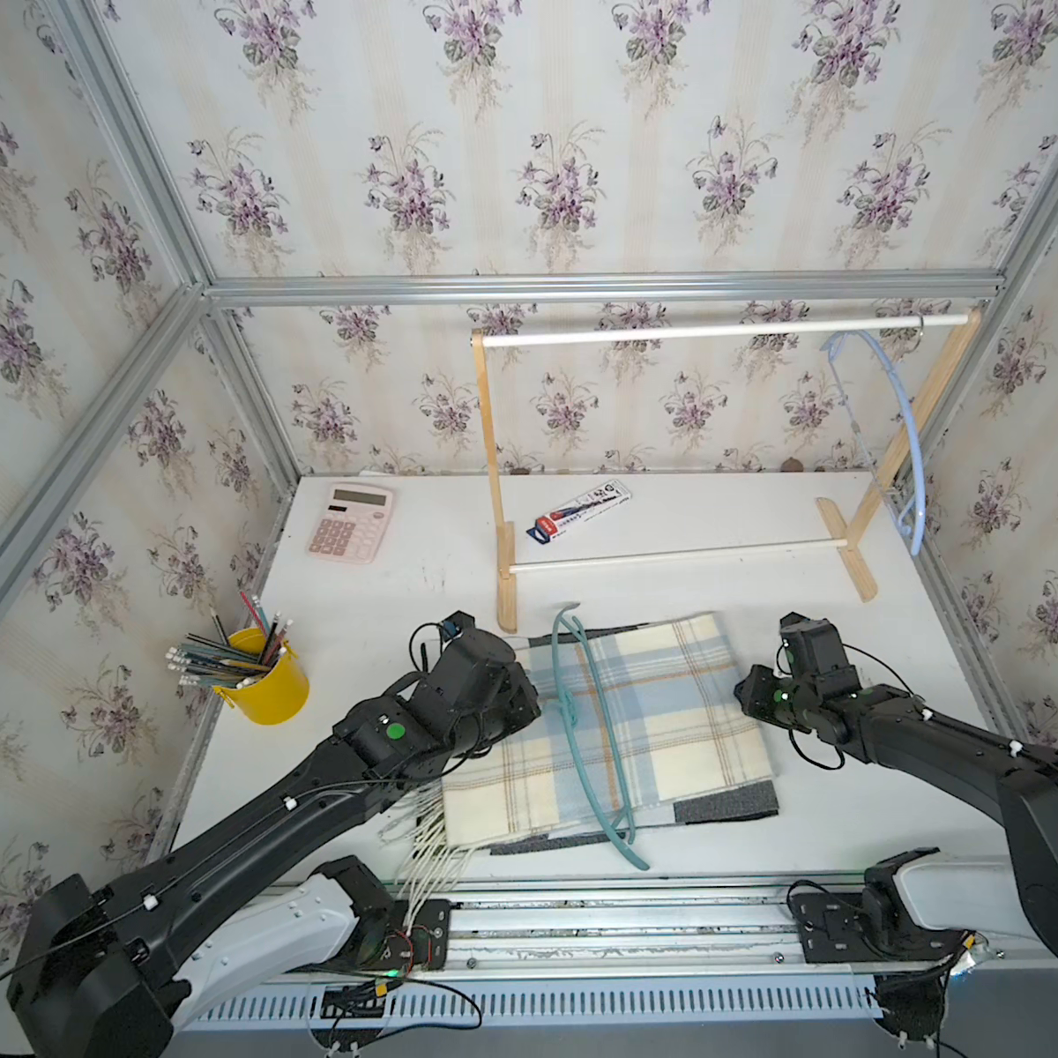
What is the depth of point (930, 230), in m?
0.933
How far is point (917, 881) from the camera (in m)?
0.638
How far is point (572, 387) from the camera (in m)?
1.145
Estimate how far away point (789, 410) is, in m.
1.187
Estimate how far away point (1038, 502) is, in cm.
97.4
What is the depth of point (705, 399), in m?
1.168
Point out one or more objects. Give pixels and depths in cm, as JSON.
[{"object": "pink calculator", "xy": [350, 524], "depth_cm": 113.1}, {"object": "yellow pencil cup", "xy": [279, 697], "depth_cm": 86.8}]
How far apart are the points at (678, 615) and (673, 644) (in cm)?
7.4
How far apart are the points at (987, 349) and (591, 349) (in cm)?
64.0
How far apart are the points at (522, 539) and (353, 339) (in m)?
0.435
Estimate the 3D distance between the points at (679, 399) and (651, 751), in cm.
62.0
